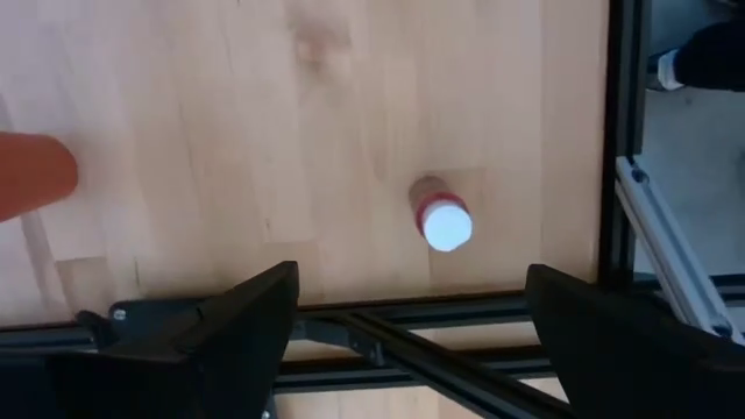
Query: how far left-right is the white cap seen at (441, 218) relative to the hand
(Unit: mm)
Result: 26mm right.
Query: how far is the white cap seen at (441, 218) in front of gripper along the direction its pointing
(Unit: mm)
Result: 100mm.
